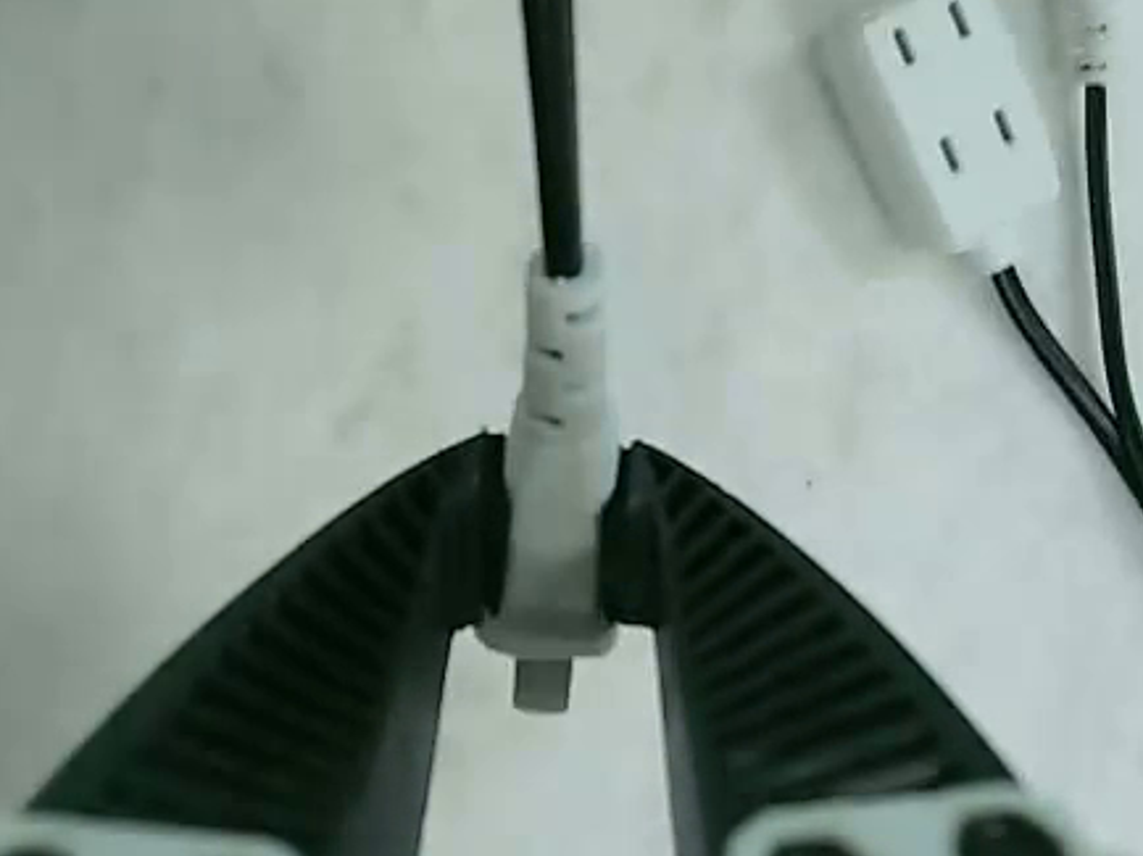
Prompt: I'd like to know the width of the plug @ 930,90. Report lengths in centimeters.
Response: 3.3

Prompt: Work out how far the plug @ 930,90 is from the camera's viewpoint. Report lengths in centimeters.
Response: 21.7

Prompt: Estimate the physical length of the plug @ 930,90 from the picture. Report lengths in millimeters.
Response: 57

